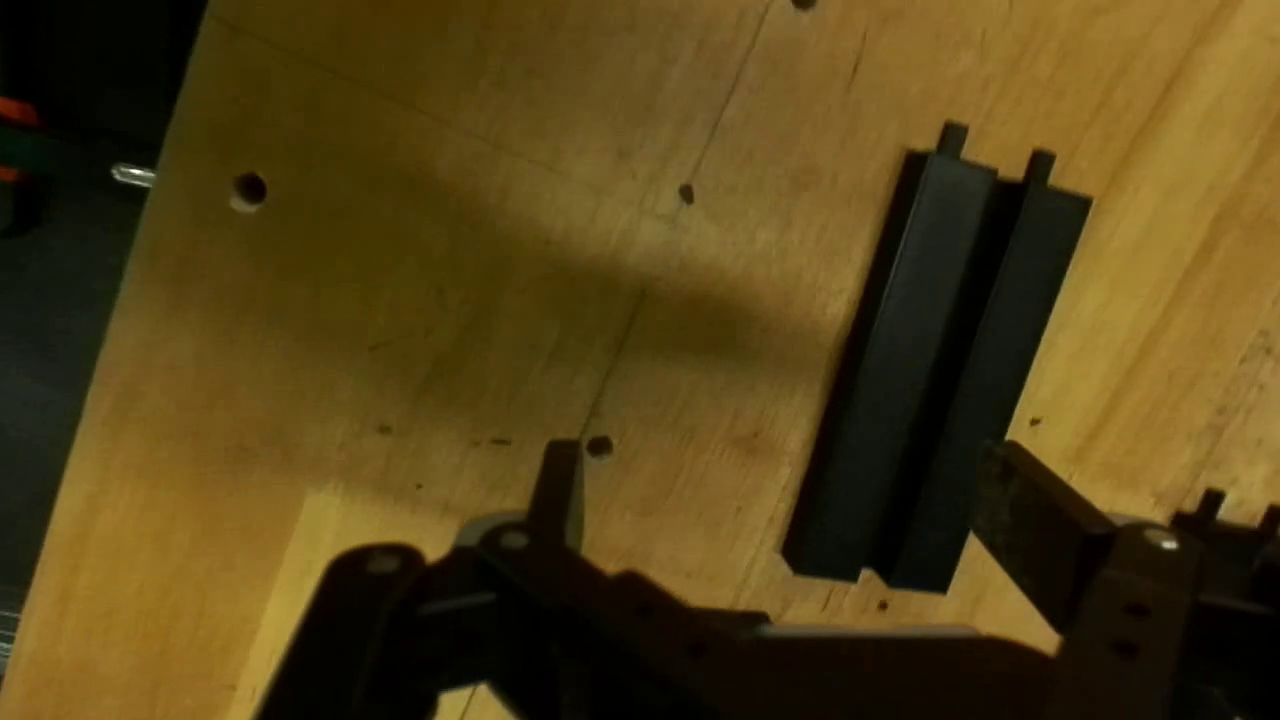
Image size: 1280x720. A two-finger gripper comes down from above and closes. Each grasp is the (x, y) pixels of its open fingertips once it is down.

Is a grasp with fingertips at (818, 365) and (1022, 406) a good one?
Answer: Yes

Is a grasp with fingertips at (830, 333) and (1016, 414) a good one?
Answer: Yes

